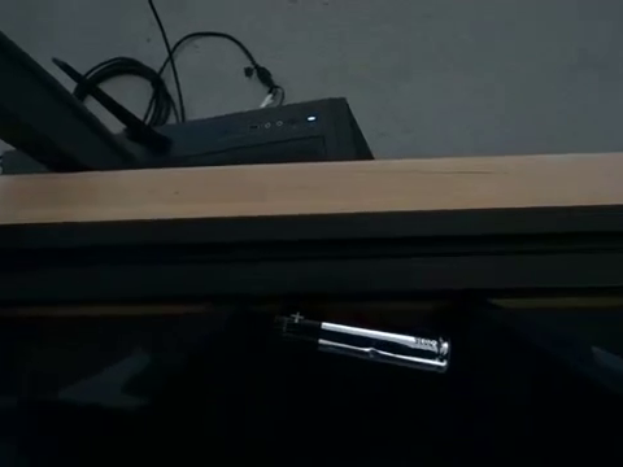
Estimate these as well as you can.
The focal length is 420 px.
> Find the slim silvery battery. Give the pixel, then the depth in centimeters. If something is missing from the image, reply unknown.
(367, 344), 10.6 cm
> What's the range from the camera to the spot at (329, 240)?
10.5 cm
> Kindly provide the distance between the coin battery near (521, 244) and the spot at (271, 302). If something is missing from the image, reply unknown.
unknown
